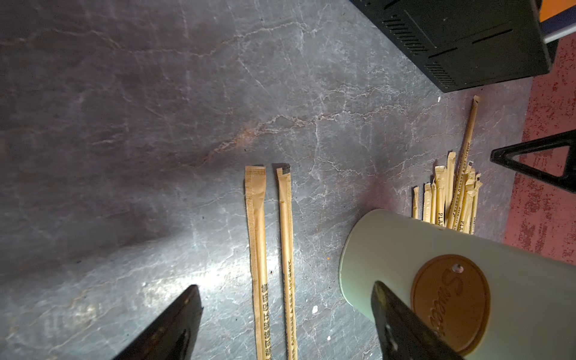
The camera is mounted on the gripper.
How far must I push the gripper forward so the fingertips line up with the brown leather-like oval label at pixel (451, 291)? around 0.9 in
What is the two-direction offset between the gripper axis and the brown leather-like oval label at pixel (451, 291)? right: 4.2 in / down: 1.2 in
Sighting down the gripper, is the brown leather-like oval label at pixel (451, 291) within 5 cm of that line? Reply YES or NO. NO
